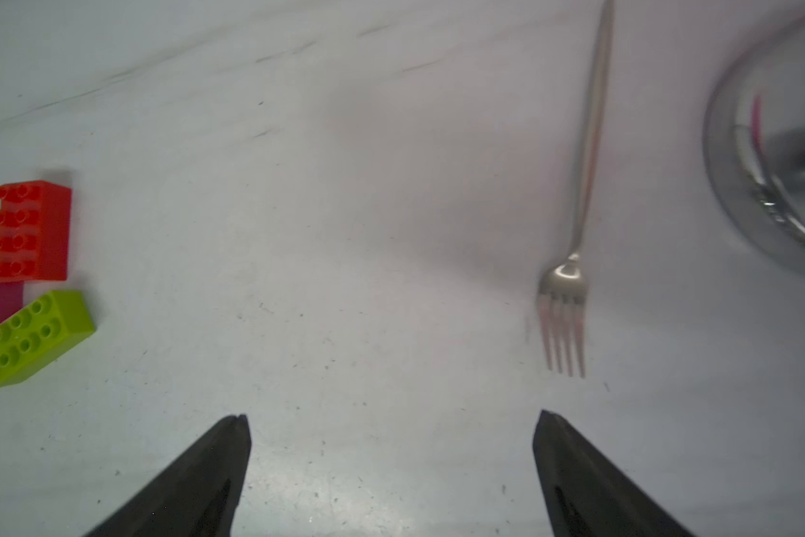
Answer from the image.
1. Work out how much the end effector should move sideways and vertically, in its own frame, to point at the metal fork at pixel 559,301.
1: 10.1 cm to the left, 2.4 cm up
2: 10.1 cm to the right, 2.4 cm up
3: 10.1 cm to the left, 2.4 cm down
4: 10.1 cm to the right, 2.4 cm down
4
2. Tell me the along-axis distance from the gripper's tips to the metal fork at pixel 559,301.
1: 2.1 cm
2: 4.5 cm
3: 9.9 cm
3
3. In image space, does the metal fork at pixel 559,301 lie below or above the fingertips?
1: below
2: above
2
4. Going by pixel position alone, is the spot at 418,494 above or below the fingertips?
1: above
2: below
2
